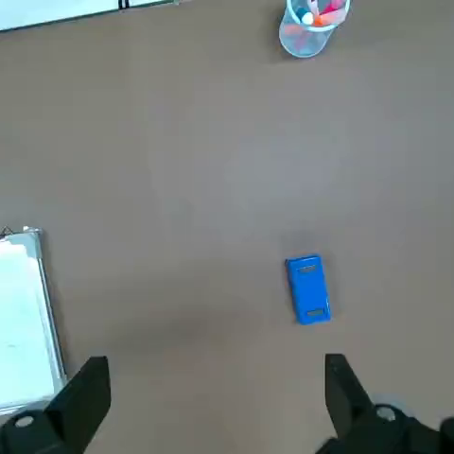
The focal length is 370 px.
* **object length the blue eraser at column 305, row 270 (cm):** 10.9
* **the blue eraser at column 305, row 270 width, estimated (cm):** 5.5
